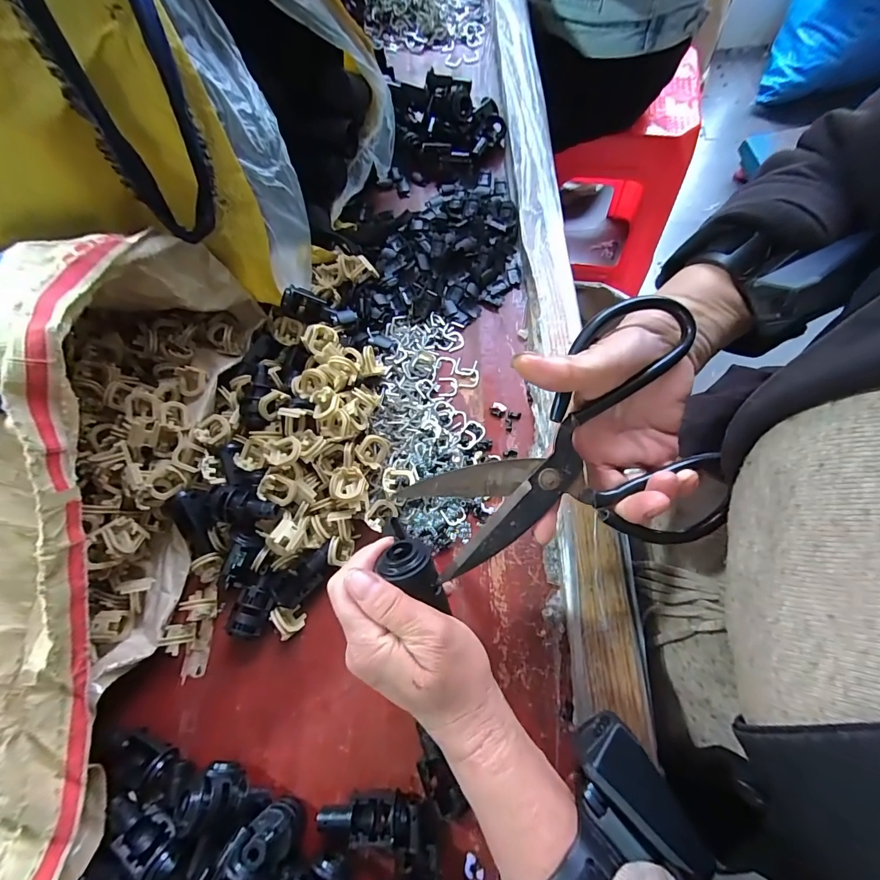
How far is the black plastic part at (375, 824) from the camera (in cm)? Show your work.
Edges: (316, 816), (419, 823)
Actual span ~ 6.5 cm
Span in the image = sqrt((419 - 316)**2 + (823 - 816)**2) = 103 px
Focal length ~ 410 px
Distance = focal length * actual span / span in the image = 410 * 6.5 / 103 = 25.9 cm
